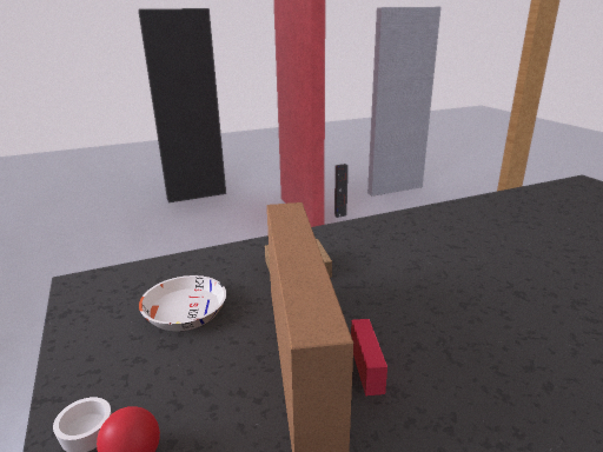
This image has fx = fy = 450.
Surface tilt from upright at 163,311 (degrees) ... 90 degrees
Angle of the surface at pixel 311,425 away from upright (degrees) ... 0 degrees
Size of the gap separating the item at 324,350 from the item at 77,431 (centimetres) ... 12.9 centimeters
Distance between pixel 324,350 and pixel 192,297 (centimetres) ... 26.3 centimeters
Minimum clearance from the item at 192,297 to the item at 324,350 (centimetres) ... 4.8 centimeters
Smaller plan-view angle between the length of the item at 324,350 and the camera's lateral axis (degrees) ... 82 degrees
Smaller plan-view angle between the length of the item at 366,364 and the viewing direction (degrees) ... 5 degrees
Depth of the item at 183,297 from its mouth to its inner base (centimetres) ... 1.2 centimeters
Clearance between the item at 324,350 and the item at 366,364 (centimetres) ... 2.8 centimeters
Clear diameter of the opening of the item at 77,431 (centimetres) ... 3.1 centimeters
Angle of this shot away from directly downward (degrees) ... 65 degrees
